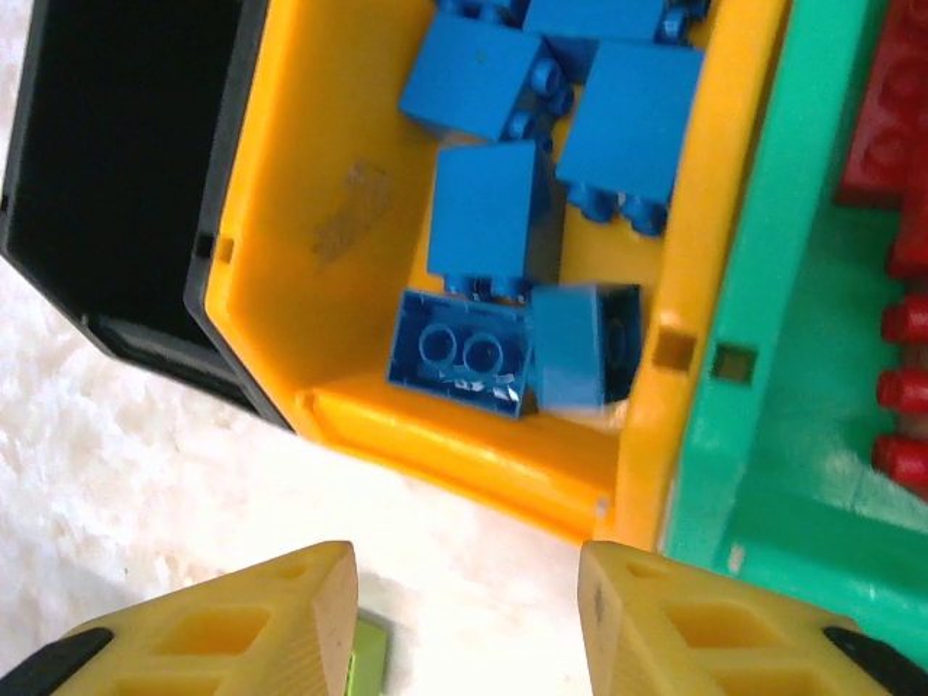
Input: As the wrist camera sees it, which direction, right or left, brings the gripper toward contact with the lego at [619, 158]?
Output: right
Input: If you pull the lego at [619, 158] toward the centre of the photo, on which side of it are you, left or right?
Output: left
Input: Where would you grab the green rectangular plastic bin at [785, 508], its left or right side, to pull it out toward the nearest side edge of the image?
Output: right
